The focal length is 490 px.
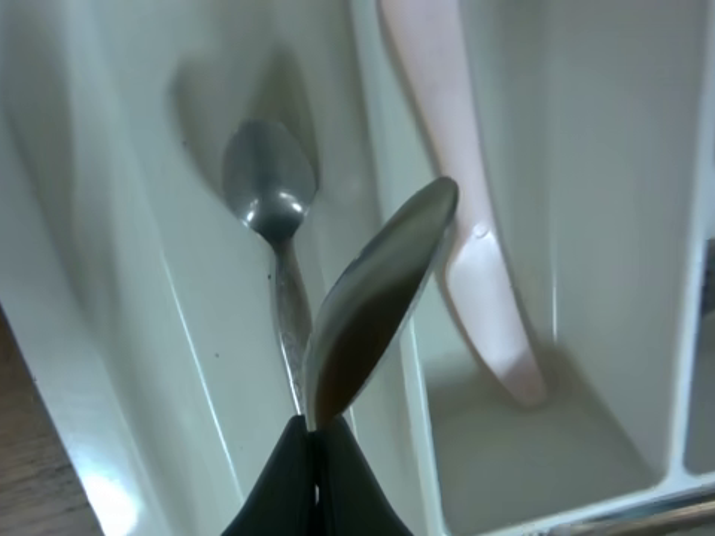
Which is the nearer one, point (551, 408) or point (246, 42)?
point (246, 42)

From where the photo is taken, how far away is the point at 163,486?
7.22 inches

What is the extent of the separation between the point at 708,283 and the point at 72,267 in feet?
0.772

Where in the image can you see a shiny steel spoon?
(376, 298)

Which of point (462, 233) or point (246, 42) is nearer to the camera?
point (246, 42)

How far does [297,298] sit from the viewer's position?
0.553 feet

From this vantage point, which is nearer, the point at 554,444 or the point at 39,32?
the point at 39,32

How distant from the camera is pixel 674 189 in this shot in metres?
0.131

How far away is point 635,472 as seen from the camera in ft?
0.547

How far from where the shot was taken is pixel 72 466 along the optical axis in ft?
0.573

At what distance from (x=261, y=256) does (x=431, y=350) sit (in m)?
0.073

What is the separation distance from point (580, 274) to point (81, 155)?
165mm

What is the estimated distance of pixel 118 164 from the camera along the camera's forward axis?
0.144 metres

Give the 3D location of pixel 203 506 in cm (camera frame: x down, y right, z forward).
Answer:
(9.7, -6.2, 19.0)

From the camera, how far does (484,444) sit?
18.2cm

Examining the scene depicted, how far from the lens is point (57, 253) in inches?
5.83

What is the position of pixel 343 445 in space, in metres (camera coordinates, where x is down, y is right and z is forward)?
(0.028, -0.002, 0.077)

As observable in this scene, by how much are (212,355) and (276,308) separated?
0.029 meters
